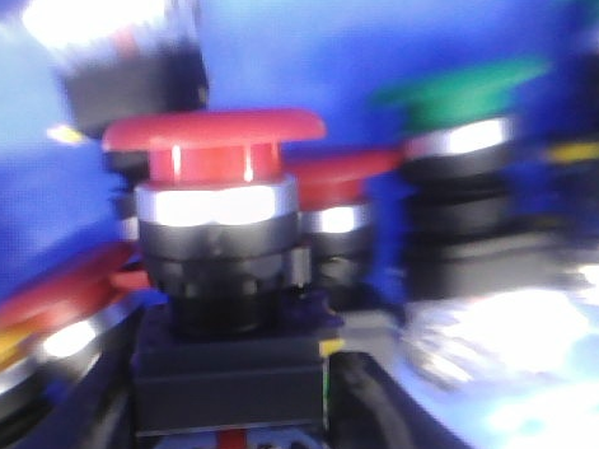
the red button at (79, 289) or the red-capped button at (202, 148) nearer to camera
The red-capped button.
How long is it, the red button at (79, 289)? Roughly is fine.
3 cm.
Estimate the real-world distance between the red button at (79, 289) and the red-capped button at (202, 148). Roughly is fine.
8 cm.
